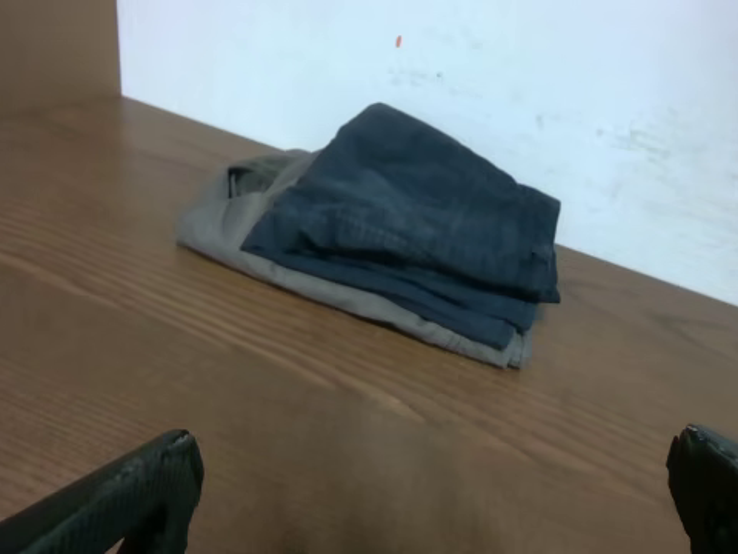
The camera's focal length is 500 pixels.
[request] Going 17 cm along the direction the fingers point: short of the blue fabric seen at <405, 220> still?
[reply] Yes
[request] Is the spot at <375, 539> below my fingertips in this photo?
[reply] Yes.
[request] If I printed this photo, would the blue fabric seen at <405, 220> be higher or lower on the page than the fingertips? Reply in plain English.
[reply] In the photo, the blue fabric seen at <405, 220> appears higher than the fingertips.
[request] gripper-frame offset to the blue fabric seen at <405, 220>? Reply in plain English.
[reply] The hand-frame displacement from the fingertips to the blue fabric seen at <405, 220> is 2.5 cm left, 6.1 cm down and 30.2 cm forward.
